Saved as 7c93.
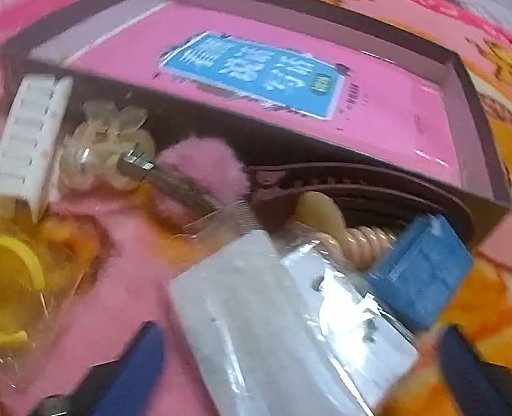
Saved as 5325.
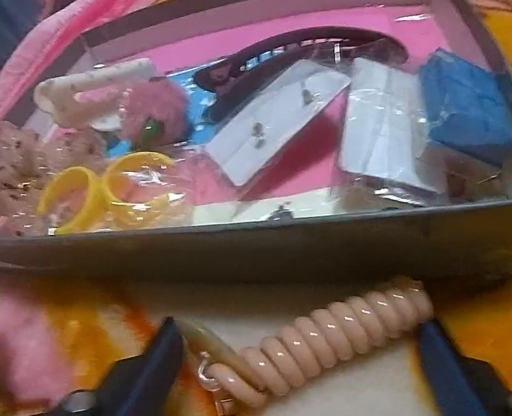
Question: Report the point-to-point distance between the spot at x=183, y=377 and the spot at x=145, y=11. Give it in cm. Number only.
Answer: 28.2

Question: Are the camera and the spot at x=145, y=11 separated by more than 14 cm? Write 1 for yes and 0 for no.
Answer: 1

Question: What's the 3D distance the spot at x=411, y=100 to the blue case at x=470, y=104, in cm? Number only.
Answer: 3.1

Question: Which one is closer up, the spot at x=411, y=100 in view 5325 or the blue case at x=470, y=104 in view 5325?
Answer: blue case at x=470, y=104 in view 5325

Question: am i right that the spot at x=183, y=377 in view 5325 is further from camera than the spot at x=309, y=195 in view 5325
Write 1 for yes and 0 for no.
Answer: 0

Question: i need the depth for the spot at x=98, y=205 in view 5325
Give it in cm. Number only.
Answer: 15.6

